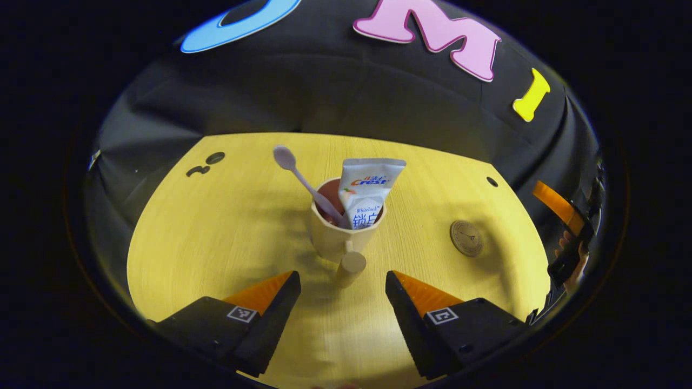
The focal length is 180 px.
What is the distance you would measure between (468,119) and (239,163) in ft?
1.944

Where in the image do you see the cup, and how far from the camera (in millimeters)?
[341, 234], 157 millimeters

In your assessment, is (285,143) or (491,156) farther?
(491,156)

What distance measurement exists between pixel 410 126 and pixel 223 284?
1.742ft

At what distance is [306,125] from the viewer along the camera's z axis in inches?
15.29

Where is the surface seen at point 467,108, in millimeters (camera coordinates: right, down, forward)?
(312, -264, 301)

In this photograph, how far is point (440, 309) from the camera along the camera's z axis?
6.8 cm

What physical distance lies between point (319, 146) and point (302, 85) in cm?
17.8

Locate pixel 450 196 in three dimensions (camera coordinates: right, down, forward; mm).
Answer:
(241, -6, 348)

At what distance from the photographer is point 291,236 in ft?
0.792

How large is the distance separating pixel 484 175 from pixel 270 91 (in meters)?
0.690

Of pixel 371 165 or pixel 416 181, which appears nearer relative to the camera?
pixel 371 165

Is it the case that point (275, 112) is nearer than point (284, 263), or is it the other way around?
point (284, 263)

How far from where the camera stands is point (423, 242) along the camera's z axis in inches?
10.28

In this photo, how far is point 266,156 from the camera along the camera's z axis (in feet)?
1.160

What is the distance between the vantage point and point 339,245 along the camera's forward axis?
6.83 inches

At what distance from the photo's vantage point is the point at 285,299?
0.319 ft

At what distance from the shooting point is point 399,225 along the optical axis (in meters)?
0.281
